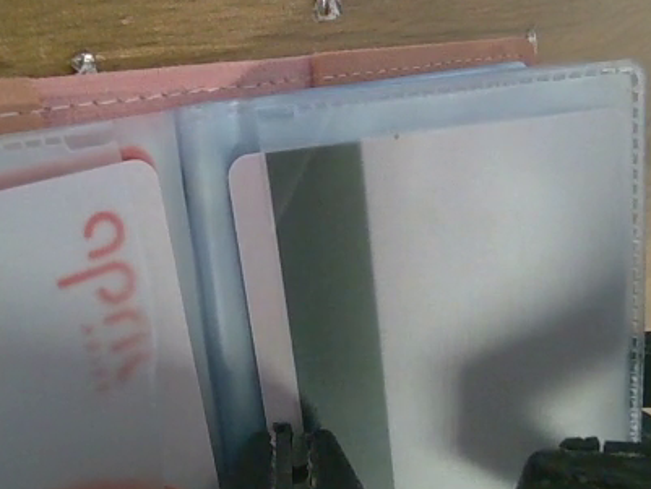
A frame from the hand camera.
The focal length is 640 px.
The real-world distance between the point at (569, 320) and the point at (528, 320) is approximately 7 mm.
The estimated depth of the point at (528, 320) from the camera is 105 mm.
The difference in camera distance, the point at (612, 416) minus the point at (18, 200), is 47 mm.
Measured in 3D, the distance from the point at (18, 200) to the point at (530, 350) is 80 mm.
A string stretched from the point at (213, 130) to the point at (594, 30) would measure 130 mm.
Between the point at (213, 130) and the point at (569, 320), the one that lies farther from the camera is the point at (569, 320).
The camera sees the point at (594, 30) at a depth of 171 mm.
